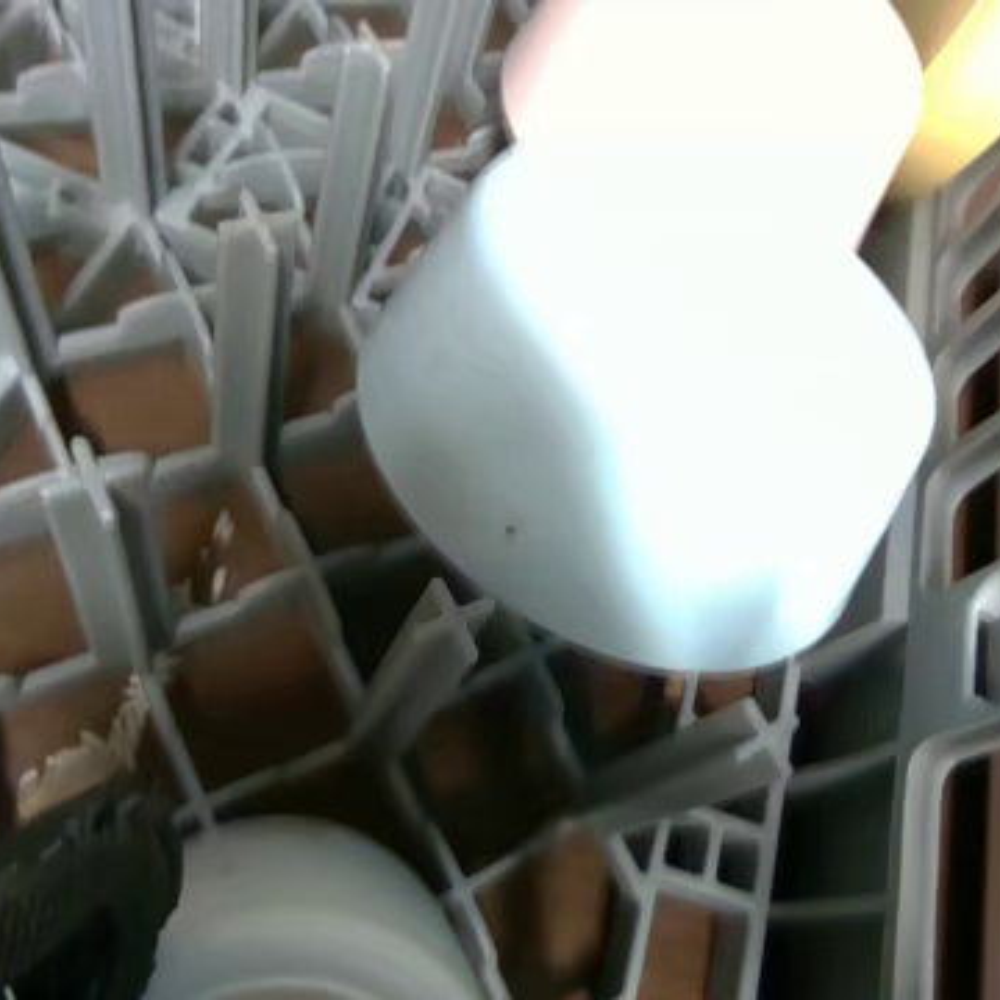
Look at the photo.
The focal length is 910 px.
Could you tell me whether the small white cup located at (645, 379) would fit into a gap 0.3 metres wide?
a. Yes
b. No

a

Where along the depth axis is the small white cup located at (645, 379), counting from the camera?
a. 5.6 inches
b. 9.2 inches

a

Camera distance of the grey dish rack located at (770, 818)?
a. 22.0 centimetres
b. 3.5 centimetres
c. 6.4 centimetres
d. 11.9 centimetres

a

